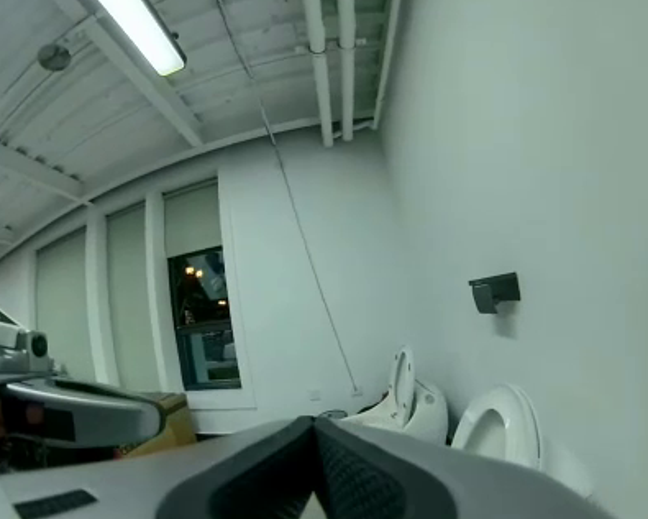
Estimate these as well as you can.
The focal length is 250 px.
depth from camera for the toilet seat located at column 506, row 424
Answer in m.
about 0.40 m

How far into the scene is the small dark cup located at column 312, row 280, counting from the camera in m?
not in this picture

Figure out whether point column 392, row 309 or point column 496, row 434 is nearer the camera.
point column 496, row 434

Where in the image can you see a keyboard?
not in view

